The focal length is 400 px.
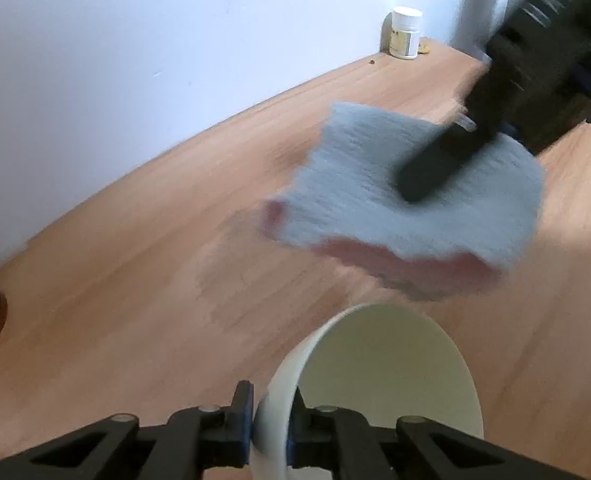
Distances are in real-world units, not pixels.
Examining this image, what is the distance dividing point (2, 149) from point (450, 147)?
35.1 centimetres

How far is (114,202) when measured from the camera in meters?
0.38

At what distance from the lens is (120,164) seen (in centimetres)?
39.0

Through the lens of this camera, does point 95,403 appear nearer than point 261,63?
Yes

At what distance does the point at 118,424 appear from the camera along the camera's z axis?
3.12 inches

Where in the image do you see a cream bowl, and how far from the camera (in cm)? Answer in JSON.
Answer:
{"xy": [391, 387], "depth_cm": 16.0}

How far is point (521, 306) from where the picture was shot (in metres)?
0.28

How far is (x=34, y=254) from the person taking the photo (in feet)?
1.11

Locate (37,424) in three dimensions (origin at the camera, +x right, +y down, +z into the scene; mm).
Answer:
(-199, 137, 229)

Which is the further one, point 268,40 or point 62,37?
point 268,40

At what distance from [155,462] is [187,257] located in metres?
0.27

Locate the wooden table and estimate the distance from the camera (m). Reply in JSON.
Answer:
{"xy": [108, 301], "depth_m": 0.300}

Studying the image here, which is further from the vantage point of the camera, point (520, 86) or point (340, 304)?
point (340, 304)

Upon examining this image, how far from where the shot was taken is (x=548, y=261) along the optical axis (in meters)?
0.31

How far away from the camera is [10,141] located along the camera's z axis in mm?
278

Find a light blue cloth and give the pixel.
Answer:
(402, 205)

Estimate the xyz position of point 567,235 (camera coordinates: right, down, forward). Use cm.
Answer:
(27.8, -1.4, 33.3)

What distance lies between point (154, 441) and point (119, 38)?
35.0 cm

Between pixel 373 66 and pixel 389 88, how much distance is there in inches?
2.94

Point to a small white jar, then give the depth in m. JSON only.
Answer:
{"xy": [405, 33], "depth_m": 0.540}

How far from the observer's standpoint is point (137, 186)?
0.39 m
